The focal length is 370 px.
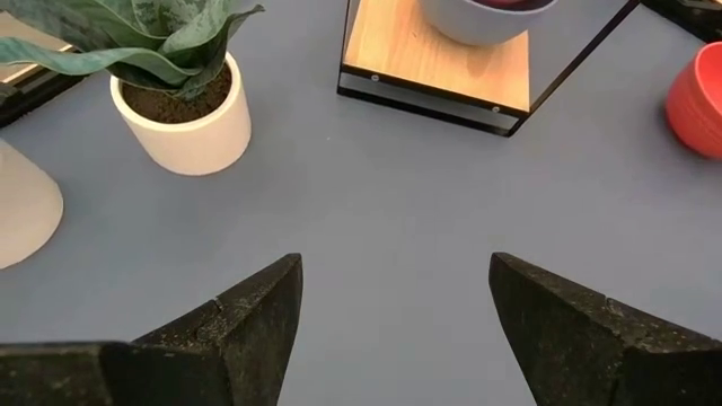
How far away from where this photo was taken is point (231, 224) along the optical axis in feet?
1.02

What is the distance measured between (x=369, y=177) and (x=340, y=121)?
6.8cm

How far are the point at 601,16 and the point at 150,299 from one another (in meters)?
0.65

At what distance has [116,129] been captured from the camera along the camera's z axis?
32.5 cm

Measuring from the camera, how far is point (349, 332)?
0.30 meters

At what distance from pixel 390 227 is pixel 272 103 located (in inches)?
6.73

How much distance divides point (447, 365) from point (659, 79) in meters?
0.49

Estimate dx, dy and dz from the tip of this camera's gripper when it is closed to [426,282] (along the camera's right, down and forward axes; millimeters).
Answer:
(46, 48, 216)

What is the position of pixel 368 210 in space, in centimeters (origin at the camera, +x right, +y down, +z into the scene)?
(0.4, 0.3, 34.0)

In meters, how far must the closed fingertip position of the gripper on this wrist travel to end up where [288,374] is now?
0.21

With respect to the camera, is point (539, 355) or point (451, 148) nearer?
point (539, 355)

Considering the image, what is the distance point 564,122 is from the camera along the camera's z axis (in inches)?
16.86

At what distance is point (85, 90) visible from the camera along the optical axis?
33.3 centimetres

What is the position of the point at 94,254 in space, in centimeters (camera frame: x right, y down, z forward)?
(-21.2, 3.7, 28.4)

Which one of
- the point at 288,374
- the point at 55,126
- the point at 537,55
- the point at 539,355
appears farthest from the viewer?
the point at 537,55

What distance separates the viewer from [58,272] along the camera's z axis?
0.903 ft

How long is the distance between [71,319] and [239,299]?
27.7 centimetres

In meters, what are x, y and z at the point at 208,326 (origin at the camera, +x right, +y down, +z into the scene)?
(-0.027, 0.021, 0.063)

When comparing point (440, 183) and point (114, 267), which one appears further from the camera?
point (440, 183)

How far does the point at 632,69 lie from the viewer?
49.0 centimetres

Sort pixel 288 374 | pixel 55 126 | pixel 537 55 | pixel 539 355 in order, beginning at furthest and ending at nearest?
pixel 537 55, pixel 55 126, pixel 288 374, pixel 539 355

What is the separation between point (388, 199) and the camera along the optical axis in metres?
0.35

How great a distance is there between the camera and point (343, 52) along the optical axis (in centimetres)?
34.4

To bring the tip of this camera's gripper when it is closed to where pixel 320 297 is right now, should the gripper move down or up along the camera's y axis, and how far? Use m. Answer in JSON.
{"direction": "down", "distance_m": 0.056}

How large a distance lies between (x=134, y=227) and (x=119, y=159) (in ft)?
0.22

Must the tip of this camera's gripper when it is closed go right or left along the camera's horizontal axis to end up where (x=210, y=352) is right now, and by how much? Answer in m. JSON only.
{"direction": "left", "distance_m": 0.033}

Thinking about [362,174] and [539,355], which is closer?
[539,355]
